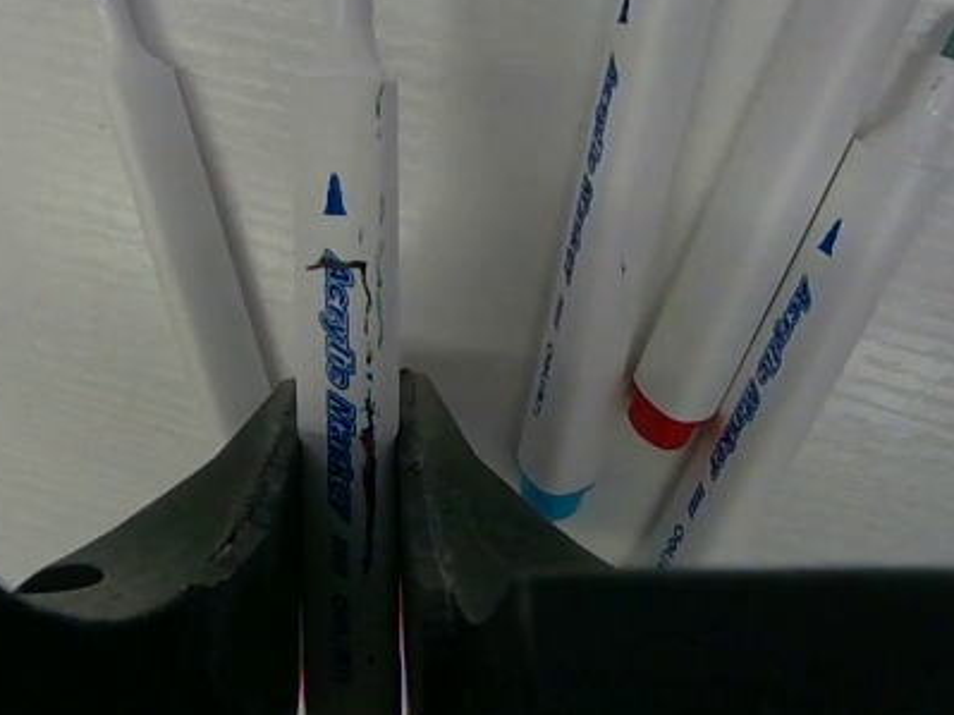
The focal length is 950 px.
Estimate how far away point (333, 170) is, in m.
0.106
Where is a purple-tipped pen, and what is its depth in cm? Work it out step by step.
Position in the image: (161, 170)
Edge pixels: (134, 200), (207, 177)
Span in the image = sqrt((207 - 134)**2 + (200 - 177)**2) = 77 px
Physical span ~ 1.2 cm
Distance = focal length * physical span / span in the image = 950 * 1.2 / 77 = 14.8 cm
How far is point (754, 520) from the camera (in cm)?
14.6
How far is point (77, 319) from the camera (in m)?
0.173
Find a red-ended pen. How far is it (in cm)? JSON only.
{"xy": [814, 104], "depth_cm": 12.4}
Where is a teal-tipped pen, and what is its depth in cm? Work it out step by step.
Position in the image: (343, 221)
Edge pixels: (295, 341), (398, 340)
Span in the image = sqrt((398 - 295)**2 + (341 - 340)**2) = 103 px
Physical span ~ 1.2 cm
Distance = focal length * physical span / span in the image = 950 * 1.2 / 103 = 11.1 cm
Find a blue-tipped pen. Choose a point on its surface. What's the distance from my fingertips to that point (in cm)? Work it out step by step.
Where the fingertips would meet: pixel (356, 397), depth ~ 14.9 cm
Blue-tipped pen: pixel (649, 125), depth ~ 12.9 cm
Forward = object depth - fingertip depth = 12.9 - 14.9 = -2.0 cm
Right of the fingertips ~ 4.1 cm
Down from the fingertips ~ -4.0 cm
Total distance = sqrt(forward**2 + right**2 + down**2) = sqrt((-2.0)**2 + 4.1**2 + (-4.0)**2) = 6.1 cm
